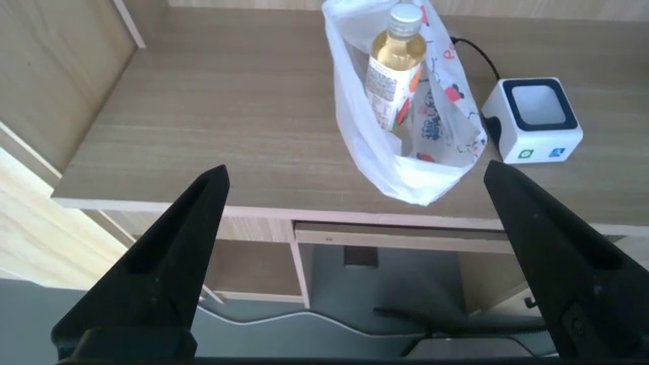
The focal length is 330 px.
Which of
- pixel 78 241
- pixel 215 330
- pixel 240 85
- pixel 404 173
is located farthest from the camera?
pixel 215 330

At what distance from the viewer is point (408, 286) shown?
1065 millimetres

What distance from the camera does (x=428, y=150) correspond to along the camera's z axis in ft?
1.565

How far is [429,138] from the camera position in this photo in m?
0.487

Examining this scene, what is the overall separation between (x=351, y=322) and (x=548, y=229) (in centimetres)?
99.6

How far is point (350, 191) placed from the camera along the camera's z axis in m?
0.439

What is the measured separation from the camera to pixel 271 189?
17.21 inches

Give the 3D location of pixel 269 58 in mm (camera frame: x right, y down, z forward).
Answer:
(-97, -232, 591)

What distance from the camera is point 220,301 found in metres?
1.003

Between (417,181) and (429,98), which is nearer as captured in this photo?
(417,181)

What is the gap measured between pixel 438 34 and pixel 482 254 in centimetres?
66.9

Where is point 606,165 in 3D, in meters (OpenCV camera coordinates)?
(0.408, -0.034, 0.478)

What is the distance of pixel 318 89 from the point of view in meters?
0.548

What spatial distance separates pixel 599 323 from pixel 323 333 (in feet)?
3.287

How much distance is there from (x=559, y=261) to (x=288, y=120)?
1.488 ft

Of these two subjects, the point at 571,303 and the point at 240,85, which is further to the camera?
the point at 240,85

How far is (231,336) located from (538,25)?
3.580 ft

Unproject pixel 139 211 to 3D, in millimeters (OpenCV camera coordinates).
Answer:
(-257, 31, 463)

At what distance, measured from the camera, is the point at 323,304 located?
3.388 ft

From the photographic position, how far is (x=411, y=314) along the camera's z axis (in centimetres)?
101.9

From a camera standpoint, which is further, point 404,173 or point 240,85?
point 240,85

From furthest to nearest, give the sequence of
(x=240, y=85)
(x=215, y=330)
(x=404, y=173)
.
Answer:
(x=215, y=330), (x=240, y=85), (x=404, y=173)

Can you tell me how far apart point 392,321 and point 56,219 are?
0.873 m
